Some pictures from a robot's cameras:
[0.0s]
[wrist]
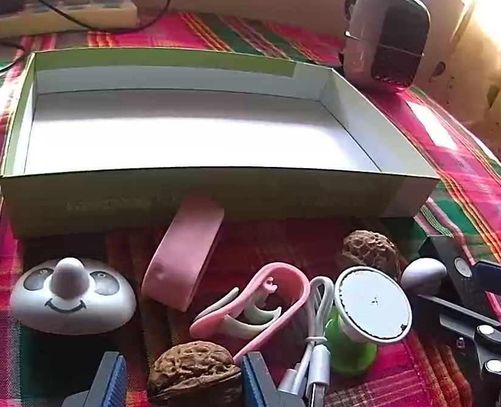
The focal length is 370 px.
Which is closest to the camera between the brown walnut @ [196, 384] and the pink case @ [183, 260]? The brown walnut.
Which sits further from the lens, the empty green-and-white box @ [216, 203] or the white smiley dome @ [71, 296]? The empty green-and-white box.
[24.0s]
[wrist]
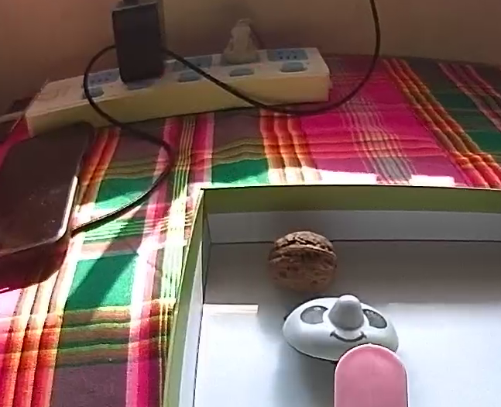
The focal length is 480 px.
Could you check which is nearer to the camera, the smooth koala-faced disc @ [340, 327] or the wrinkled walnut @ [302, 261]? The smooth koala-faced disc.
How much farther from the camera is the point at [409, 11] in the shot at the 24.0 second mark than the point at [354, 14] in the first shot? 3.5 inches.
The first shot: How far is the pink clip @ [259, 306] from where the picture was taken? 5.5 inches.
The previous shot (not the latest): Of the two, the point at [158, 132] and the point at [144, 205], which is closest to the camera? The point at [144, 205].
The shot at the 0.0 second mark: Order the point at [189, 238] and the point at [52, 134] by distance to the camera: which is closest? The point at [189, 238].
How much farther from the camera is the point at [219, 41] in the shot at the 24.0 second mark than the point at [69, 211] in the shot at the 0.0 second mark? 13.5 inches.
